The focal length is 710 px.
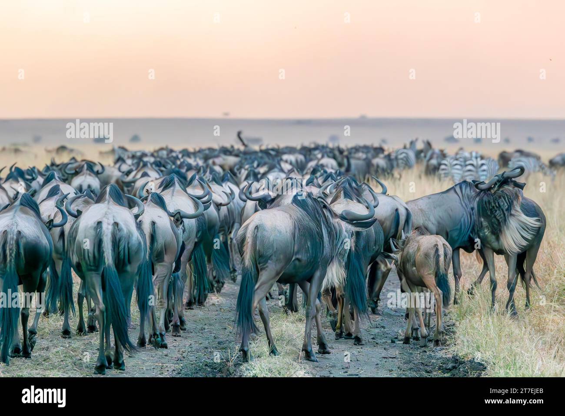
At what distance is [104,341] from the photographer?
262 inches

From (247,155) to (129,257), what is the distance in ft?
56.2

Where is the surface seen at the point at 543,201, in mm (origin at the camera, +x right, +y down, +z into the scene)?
(5803, -140, 15766)

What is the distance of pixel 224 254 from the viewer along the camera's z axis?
9.92 m

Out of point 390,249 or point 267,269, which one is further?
point 390,249

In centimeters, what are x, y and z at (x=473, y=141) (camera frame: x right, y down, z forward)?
(1932, -673, 7156)

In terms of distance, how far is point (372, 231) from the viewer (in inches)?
314

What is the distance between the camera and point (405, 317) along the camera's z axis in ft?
28.5

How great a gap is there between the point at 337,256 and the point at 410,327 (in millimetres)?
1134

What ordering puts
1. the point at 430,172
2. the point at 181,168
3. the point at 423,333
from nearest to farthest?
1. the point at 423,333
2. the point at 181,168
3. the point at 430,172

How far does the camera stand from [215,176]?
11164mm

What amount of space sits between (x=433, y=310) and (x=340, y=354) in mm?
1564

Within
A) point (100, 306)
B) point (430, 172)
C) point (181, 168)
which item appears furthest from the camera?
point (430, 172)

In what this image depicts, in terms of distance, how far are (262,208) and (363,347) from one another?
78.2 inches

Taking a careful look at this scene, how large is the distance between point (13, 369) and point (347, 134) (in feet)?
22.4

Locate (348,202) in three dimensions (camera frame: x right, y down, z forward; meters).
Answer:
(0.74, -0.06, 7.93)

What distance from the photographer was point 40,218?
262 inches

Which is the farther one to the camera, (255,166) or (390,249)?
(255,166)

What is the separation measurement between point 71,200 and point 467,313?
14.9 feet

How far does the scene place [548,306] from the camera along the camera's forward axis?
840 cm

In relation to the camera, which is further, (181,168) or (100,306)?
(181,168)

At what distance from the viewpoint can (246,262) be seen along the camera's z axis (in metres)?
6.36

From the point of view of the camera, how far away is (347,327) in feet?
25.1
